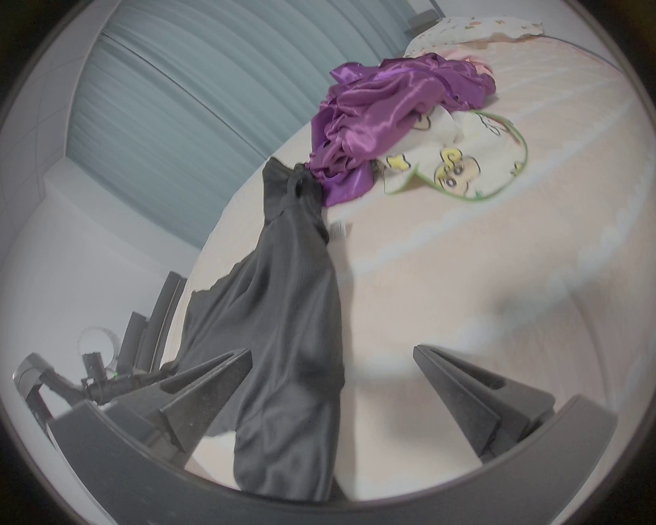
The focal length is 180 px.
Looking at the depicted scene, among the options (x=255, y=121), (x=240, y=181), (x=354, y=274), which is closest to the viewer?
(x=354, y=274)

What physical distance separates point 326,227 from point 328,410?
0.172 m

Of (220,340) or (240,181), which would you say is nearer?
(220,340)

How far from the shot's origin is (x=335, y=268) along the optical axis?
161mm

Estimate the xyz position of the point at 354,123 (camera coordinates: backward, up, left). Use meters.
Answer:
(-0.122, 0.116, -0.023)

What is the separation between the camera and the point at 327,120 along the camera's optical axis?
0.567 feet

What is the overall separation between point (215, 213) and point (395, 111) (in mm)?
2154

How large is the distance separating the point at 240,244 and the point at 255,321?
269 mm

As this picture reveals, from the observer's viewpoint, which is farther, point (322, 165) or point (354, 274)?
point (322, 165)

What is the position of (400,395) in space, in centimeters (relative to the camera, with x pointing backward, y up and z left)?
(-8.0, -7.4, -4.1)

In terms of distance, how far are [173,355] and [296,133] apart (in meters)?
1.232

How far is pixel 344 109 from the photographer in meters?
0.142

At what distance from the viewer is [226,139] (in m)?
1.174

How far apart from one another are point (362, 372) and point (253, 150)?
1704 millimetres

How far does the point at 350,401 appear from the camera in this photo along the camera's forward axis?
0.095 m

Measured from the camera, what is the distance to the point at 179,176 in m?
1.337

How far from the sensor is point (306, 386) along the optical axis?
102 mm

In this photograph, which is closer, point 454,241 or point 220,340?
point 454,241

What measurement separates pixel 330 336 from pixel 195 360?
0.317 m

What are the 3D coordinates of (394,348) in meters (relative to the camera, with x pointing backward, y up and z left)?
(-0.097, -0.051, -0.041)

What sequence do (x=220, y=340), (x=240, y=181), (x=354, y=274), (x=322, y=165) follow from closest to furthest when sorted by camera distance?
(x=354, y=274) → (x=322, y=165) → (x=220, y=340) → (x=240, y=181)

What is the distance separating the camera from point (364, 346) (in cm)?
10.9

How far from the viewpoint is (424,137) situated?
0.370 feet
